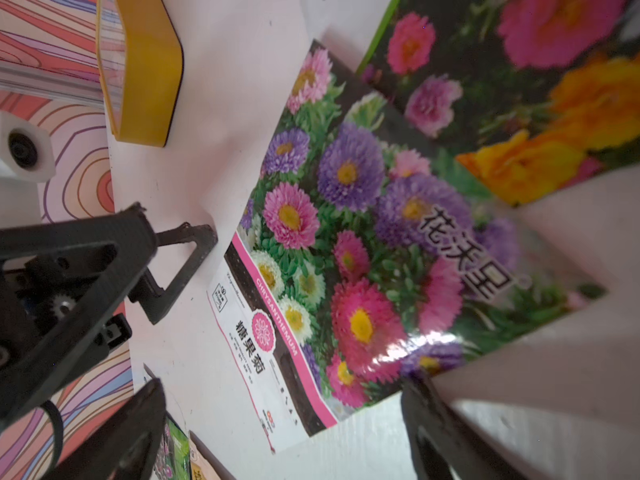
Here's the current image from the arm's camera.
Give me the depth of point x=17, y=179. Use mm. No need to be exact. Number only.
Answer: 129
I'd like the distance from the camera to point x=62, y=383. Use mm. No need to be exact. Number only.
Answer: 108
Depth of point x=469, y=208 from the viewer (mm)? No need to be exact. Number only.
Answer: 86
